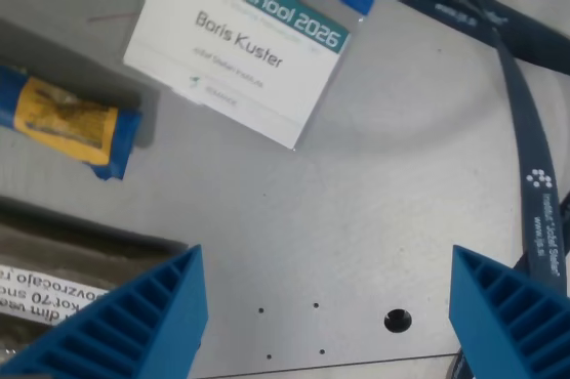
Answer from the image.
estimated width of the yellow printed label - 3.0 cm
